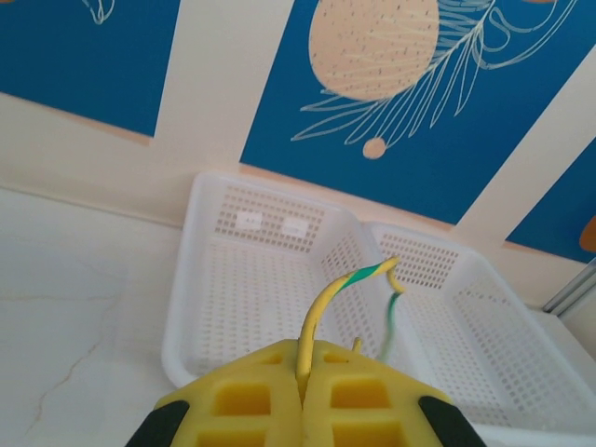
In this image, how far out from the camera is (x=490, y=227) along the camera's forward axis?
695 mm

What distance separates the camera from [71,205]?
52.4 centimetres

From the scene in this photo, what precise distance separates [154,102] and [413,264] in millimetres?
495

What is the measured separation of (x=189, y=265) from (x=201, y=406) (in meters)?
0.330

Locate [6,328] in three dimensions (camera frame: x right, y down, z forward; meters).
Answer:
(-0.289, 0.104, 0.359)

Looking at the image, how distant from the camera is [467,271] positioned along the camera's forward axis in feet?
2.204

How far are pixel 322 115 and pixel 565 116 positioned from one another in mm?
392

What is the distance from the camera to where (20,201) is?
19.50 inches

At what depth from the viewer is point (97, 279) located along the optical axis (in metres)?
0.442

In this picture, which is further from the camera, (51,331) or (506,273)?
(506,273)

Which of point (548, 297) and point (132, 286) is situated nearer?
point (132, 286)

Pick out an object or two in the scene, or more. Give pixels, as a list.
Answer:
- thin yellow-green striped cable (321, 303)

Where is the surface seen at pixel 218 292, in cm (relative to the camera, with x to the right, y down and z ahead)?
(-10.8, 9.4, 49.1)

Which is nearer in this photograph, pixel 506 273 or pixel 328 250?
pixel 328 250

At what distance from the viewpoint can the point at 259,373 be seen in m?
0.073

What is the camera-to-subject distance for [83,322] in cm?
39.3

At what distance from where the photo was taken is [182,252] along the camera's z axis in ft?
1.266

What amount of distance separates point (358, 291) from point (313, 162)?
0.674ft
